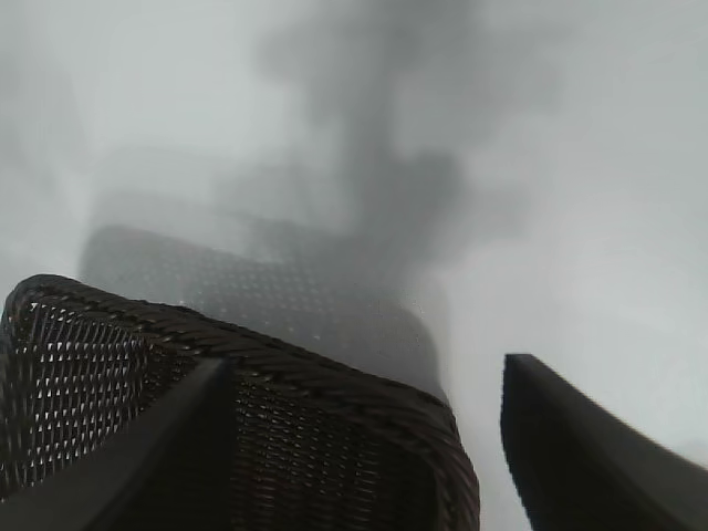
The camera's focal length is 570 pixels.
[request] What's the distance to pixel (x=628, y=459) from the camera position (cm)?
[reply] About 7.8cm.
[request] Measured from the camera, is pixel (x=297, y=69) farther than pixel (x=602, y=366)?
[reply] Yes
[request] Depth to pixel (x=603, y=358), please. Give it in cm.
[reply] Roughly 30.5cm from the viewpoint.
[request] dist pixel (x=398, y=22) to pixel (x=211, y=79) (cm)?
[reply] Straight line: 15.0cm.
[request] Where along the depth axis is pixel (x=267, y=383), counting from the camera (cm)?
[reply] Close to 25.4cm.
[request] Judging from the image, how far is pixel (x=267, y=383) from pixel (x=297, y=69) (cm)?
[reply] Just about 23.8cm.
